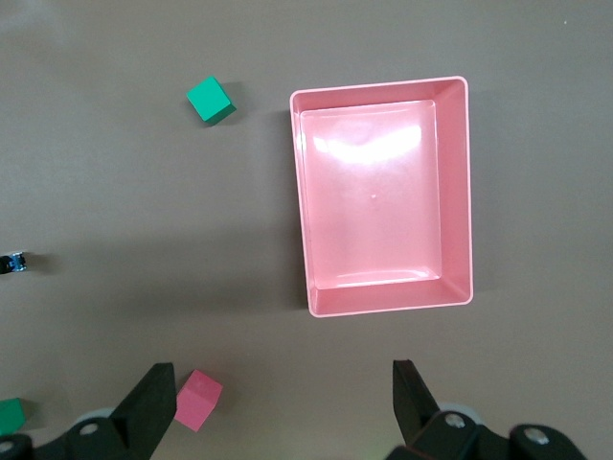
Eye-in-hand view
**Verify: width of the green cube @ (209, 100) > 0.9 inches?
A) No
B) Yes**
B

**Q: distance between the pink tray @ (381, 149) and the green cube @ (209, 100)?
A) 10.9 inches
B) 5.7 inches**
A

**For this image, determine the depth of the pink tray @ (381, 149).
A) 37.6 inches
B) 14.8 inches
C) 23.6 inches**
C

